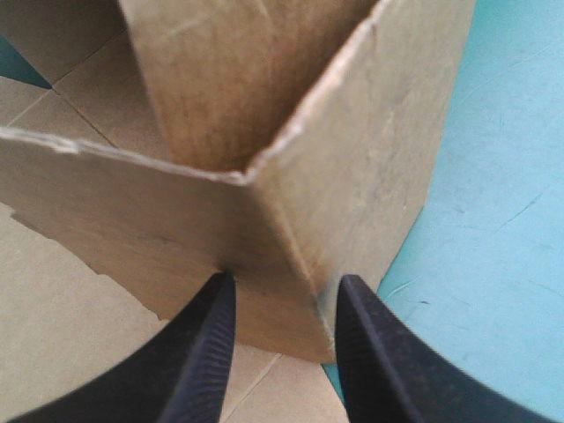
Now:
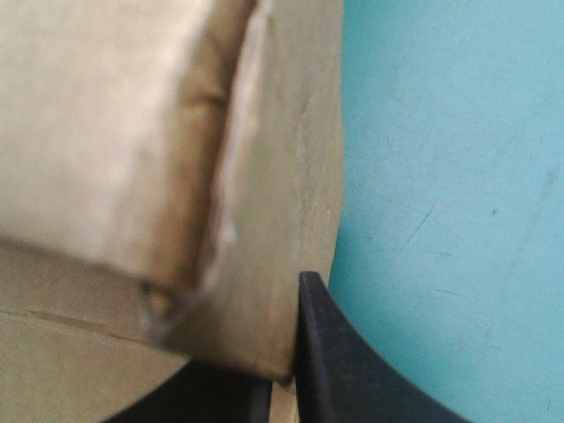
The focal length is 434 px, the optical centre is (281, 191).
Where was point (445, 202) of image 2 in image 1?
[556, 193]
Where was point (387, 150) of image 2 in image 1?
[498, 128]
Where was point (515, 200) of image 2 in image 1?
out of view
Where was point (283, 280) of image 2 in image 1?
moved
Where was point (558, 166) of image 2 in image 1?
out of view
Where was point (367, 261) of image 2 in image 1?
[452, 233]
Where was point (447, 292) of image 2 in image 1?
[541, 286]
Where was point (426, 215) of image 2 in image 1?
[531, 202]
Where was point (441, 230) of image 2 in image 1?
[546, 220]
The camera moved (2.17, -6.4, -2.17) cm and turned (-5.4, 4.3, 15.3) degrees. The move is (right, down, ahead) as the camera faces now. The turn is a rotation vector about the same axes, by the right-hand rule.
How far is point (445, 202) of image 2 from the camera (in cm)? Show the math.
In image 1: (556, 193)
Lens distortion: small
With the camera's turn undone = (556, 193) rotated by (5.4, -4.3, -15.3) degrees = (501, 87)
Disparity in y = 87 - 202 = -115 px
Pixels from centre = 87 - 191 = -104 px
Depth = (focal length * move down - pixels from centre * move ahead) / disparity = (434 * (-6.4) - (-104) * (-2.17)) / (-115) = (-2777.6 - 225.68) / (-115) = -3003.28 / (-115) = 26.1 cm
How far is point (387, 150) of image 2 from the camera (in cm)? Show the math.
In image 1: (498, 128)
Lens distortion: small
With the camera's turn undone = (498, 128) rotated by (5.4, -4.3, -15.3) degrees = (434, 38)
Disparity in y = 38 - 150 = -112 px
Pixels from centre = 38 - 191 = -153 px
Depth = (focal length * move down - pixels from centre * move ahead) / disparity = (434 * (-6.4) - (-153) * (-2.17)) / (-112) = (-2777.6 - 332.01) / (-112) = -3109.61 / (-112) = 27.8 cm
